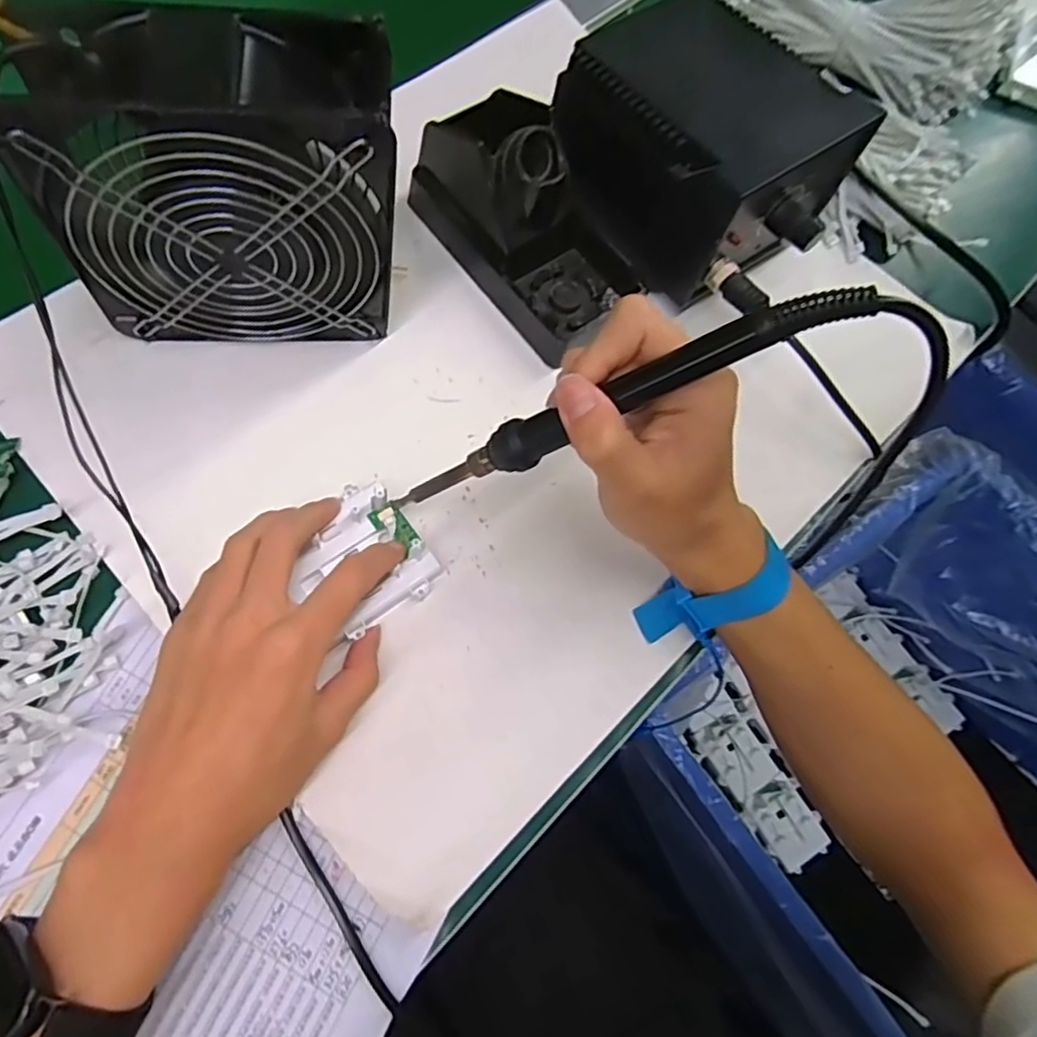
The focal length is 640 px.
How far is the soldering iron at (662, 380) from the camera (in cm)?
25.9
